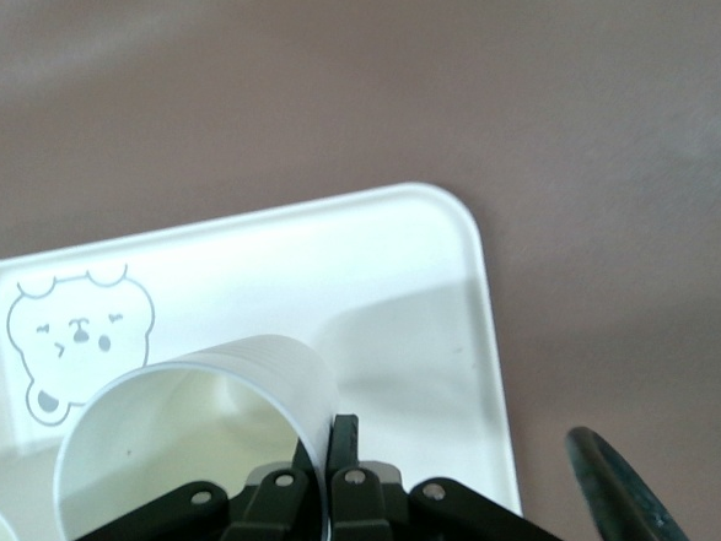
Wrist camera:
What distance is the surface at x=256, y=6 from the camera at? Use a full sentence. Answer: Measured from the camera, the surface at x=256, y=6 is 25.5 centimeters away.
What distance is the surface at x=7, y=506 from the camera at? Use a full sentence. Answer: Measured from the camera, the surface at x=7, y=506 is 20.8 centimeters away.
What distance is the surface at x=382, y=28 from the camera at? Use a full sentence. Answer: Measured from the camera, the surface at x=382, y=28 is 24.1 centimeters away.
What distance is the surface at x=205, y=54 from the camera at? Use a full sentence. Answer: Measured from the camera, the surface at x=205, y=54 is 26.2 centimeters away.
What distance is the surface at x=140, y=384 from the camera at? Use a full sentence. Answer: Measured from the camera, the surface at x=140, y=384 is 14.6 centimeters away.
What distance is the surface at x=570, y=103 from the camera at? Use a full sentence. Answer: Measured from the camera, the surface at x=570, y=103 is 22.4 centimeters away.
